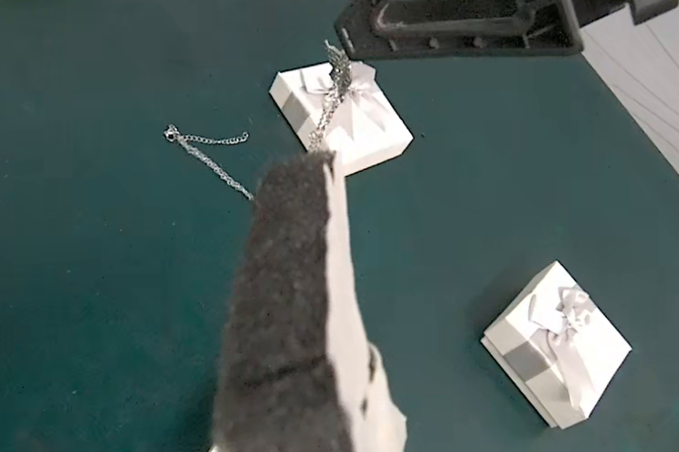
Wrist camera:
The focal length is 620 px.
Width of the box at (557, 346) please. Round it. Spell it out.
eight centimetres
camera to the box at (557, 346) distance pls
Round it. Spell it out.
thirty-nine centimetres
